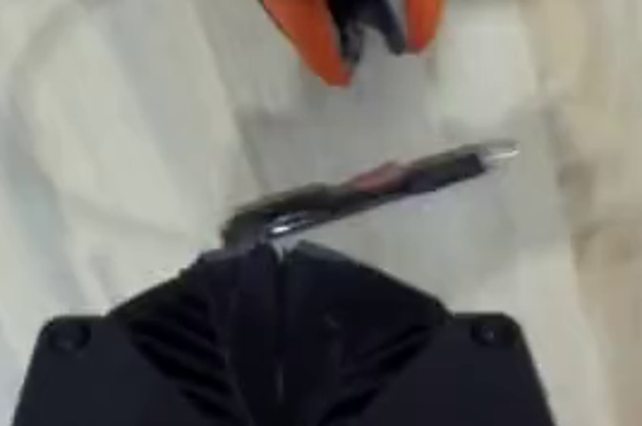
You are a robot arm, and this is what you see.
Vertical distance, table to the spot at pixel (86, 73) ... 0.0 in
